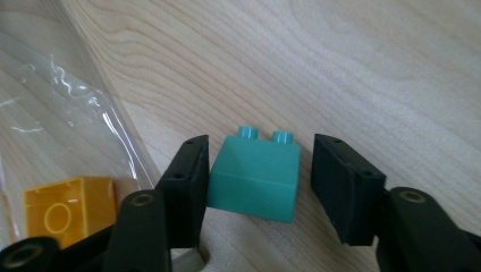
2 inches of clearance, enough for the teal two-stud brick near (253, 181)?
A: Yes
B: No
A
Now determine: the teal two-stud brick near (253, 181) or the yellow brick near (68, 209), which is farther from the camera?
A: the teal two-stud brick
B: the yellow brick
B
